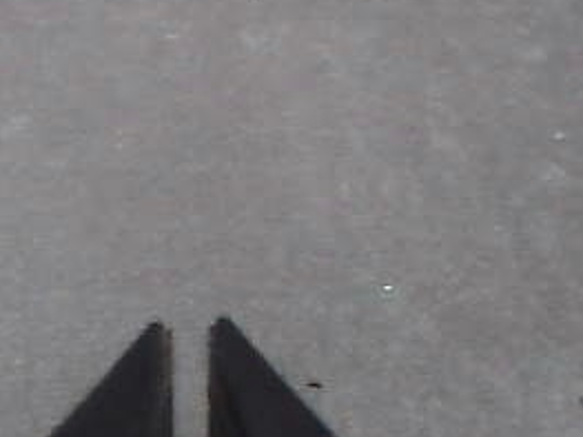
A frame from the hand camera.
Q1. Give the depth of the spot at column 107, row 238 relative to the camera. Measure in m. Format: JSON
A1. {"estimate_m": 0.323}

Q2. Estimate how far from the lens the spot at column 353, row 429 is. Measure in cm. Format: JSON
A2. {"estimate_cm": 27.5}

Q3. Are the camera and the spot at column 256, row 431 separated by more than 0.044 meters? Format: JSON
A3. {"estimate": true}

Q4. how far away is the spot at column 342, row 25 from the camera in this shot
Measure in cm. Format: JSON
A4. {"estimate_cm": 45.2}

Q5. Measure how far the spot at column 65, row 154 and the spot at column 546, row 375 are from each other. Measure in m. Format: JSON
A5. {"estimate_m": 0.175}

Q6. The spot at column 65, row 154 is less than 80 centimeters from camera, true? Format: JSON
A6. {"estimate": true}

